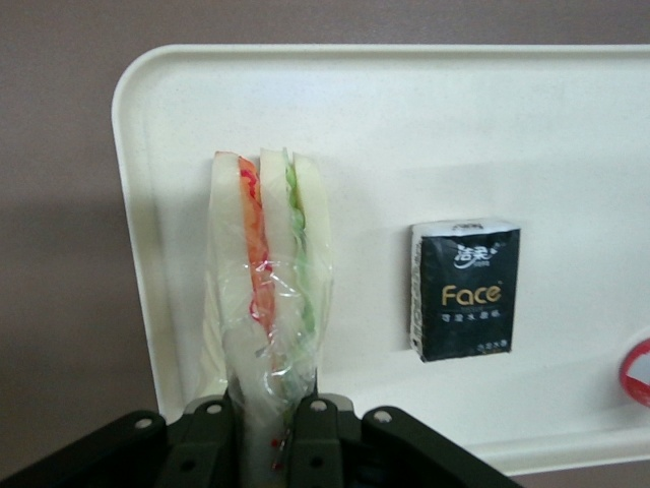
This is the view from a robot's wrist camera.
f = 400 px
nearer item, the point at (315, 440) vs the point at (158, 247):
the point at (315, 440)
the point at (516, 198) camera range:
23.0 centimetres
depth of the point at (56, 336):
22.0 centimetres
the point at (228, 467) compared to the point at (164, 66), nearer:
the point at (228, 467)
